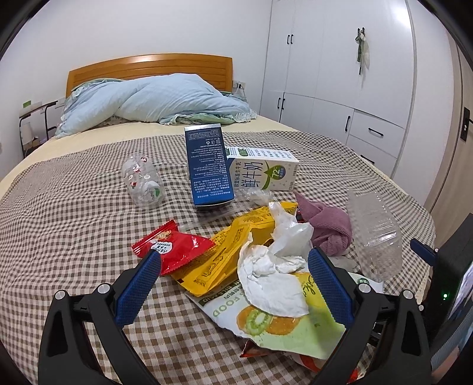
Operator: Which is farther away in this picture, the yellow wrapper at pixel <207, 270> or the pink cloth?
Robot: The pink cloth.
Operator: Am I right that the blue box is wider than 3.5 cm? (yes/no)
Robot: Yes.
Operator: depth from camera for the white tissue at pixel <268, 285>
Use cm.
Robot: About 15 cm.
